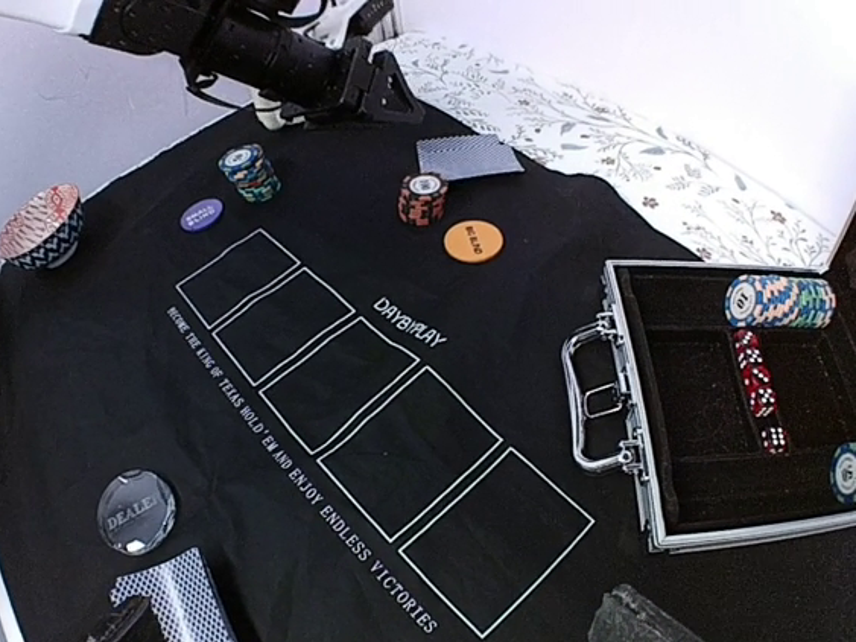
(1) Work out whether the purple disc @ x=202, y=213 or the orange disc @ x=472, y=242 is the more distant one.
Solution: the purple disc
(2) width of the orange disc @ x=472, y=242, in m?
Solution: 0.048 meters
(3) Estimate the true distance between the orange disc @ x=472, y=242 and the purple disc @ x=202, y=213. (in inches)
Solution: 10.7 inches
